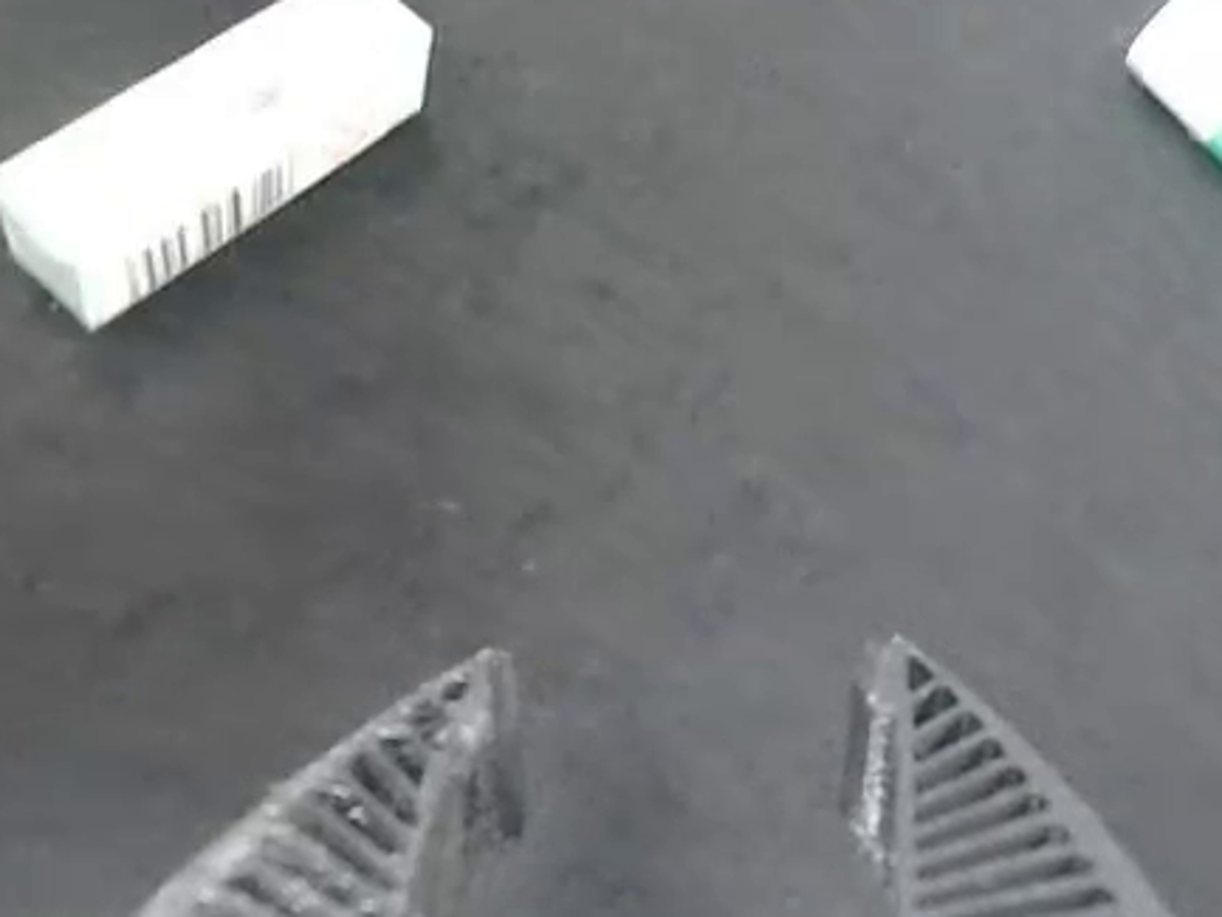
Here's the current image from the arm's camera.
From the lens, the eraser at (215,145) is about 16.0 centimeters away.
